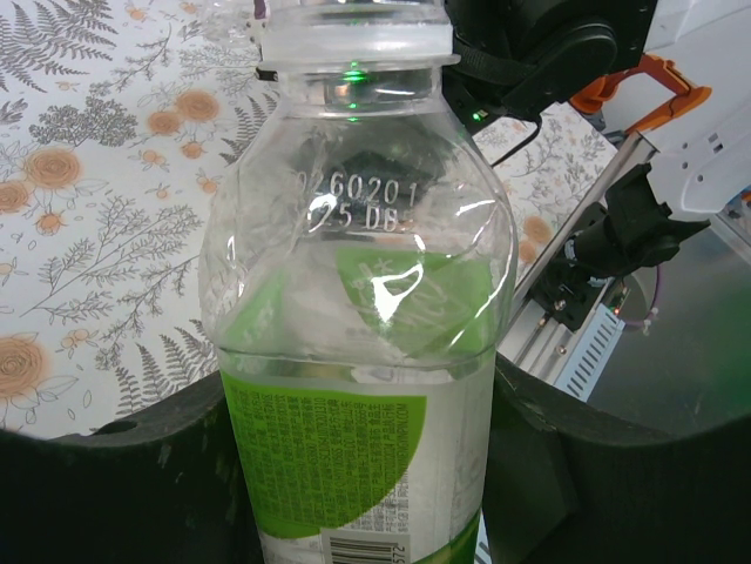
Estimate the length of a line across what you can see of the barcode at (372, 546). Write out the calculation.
Real size: about 1.5 cm
Opposite edges: (324, 546), (408, 546)
Size in the image = 408 - 324 = 84 px
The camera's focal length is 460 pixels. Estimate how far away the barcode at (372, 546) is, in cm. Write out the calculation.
Depth = focal length * real size / size in the image = 460 * 1.5 / 84 = 8.2 cm
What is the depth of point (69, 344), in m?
0.343
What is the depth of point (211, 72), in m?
0.490
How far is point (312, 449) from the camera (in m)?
0.077
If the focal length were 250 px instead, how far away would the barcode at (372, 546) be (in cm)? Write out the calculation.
Depth = focal length * real size / size in the image = 250 * 1.5 / 84 = 4.5 cm
